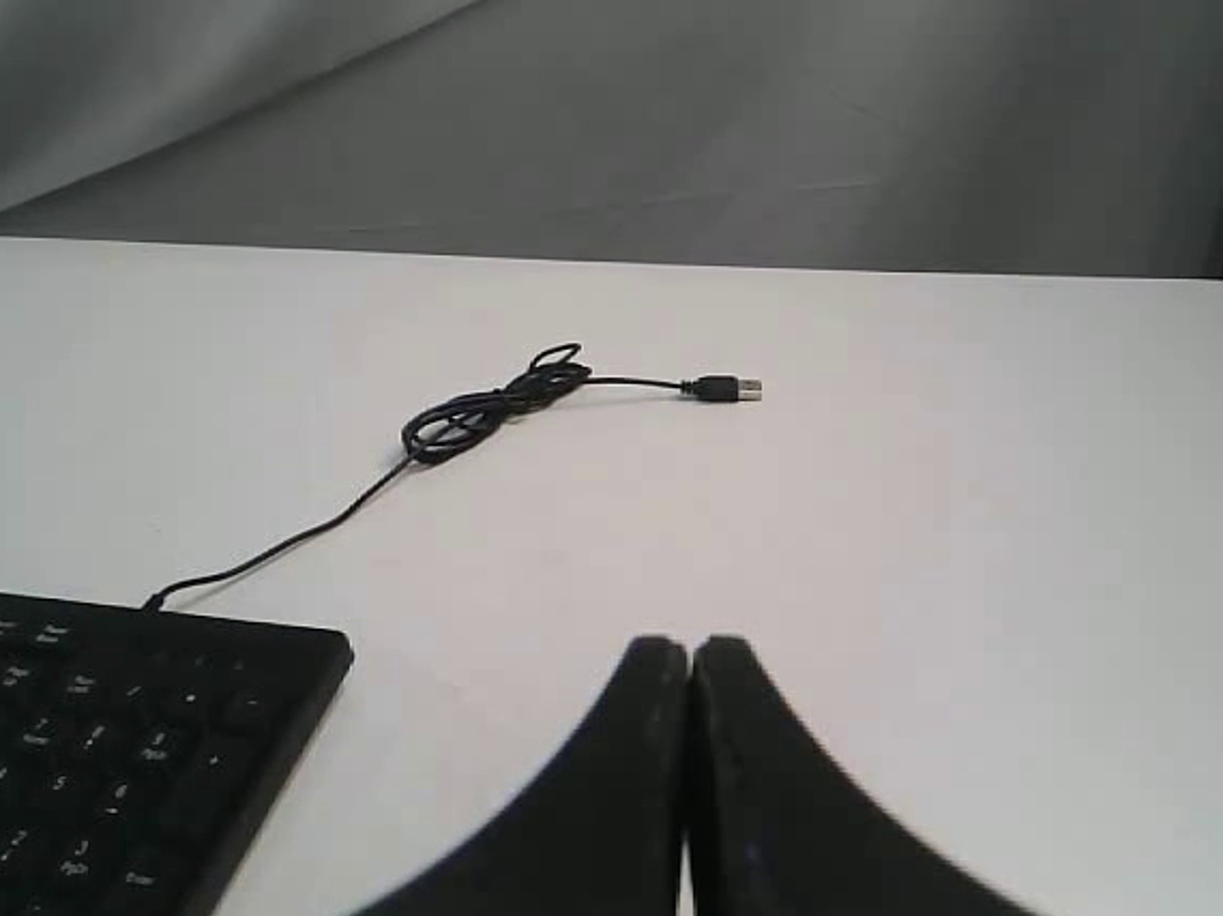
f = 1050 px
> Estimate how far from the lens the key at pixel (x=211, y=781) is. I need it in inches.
Its depth is about 12.2in.
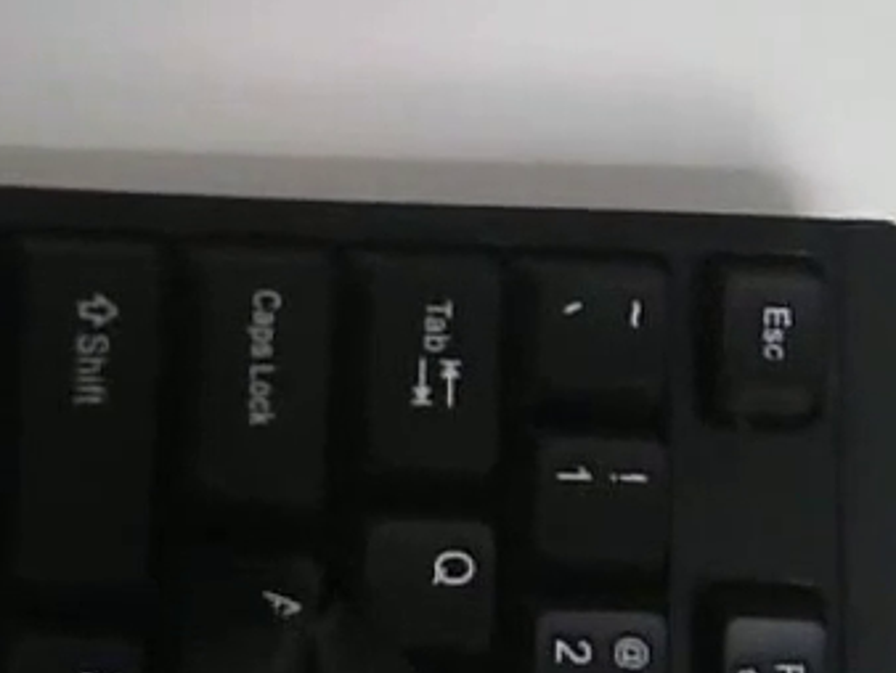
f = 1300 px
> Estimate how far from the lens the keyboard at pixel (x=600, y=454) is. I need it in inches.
Its depth is about 5.7in.
